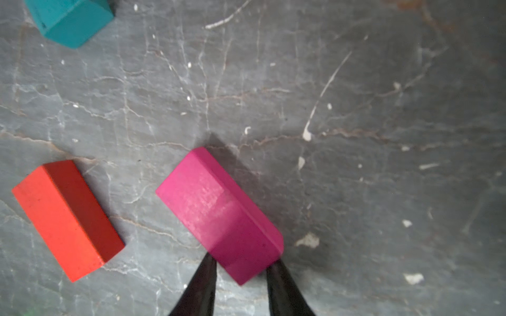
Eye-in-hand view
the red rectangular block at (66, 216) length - 2.3 inches.
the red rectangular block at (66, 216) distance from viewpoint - 3.8 inches.
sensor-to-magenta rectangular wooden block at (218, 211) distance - 3.2 inches.
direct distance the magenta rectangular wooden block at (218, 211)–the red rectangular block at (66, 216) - 3.4 inches.
